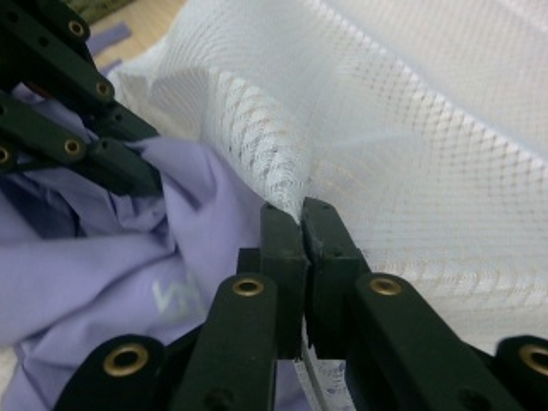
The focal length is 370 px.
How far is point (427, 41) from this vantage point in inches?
10.52

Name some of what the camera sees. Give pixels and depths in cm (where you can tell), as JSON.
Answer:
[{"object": "bag", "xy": [454, 146], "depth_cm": 22.9}, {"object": "garment", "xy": [71, 257]}]

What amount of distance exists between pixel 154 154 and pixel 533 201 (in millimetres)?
200

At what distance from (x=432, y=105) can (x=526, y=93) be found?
0.228 ft

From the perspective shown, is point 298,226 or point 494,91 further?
point 494,91

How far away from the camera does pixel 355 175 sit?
0.21 metres

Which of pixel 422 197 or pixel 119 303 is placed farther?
pixel 422 197

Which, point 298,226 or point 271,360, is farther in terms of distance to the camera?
point 298,226

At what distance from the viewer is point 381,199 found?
0.684 feet

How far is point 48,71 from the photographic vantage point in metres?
0.13

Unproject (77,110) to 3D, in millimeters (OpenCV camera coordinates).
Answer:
(-79, -38, 146)

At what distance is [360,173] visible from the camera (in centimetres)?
21.4

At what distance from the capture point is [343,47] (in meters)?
0.26

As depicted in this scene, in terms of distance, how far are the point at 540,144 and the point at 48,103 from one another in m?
0.27

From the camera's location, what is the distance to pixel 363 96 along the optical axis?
24.3 cm

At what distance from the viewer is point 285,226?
0.09m

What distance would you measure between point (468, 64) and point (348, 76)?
8.6cm

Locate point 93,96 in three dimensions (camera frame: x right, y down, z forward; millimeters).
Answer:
(-70, -42, 141)
